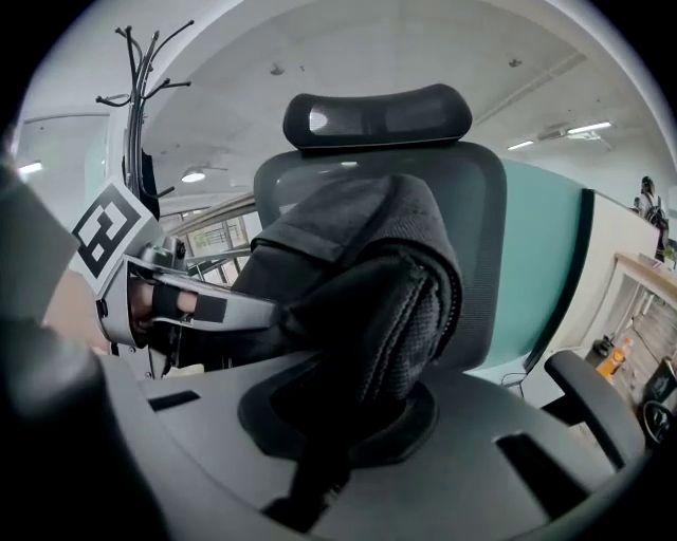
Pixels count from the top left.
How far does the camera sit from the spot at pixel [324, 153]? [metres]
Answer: approximately 0.272 metres
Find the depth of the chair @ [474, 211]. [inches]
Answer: approximately 9.5 inches
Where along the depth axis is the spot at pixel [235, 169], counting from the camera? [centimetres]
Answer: approximately 347.0 centimetres
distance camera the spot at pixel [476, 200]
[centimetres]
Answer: approximately 23.7 centimetres
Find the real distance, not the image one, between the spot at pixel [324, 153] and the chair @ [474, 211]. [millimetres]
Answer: approximately 308 millimetres
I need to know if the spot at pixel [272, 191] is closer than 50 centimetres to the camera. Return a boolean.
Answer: true
